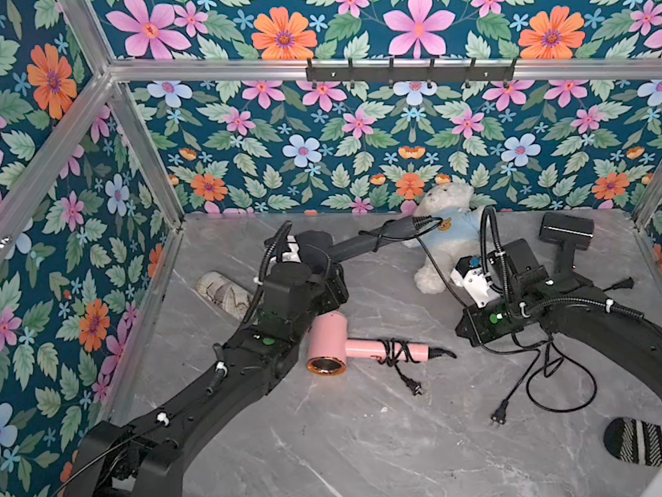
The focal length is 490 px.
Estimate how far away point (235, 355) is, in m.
0.605
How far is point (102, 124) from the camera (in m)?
0.971
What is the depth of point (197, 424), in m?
0.491
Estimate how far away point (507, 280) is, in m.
0.736
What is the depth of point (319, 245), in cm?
86.1
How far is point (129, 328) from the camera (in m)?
1.077
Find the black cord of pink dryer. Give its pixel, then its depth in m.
(397, 350), 0.939 m
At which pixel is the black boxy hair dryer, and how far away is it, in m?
(572, 233), 1.122 m
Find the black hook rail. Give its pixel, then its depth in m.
(428, 74), 0.940 m
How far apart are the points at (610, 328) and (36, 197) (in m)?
0.833
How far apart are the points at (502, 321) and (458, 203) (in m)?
0.424
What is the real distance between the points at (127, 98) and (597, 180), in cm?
106.6
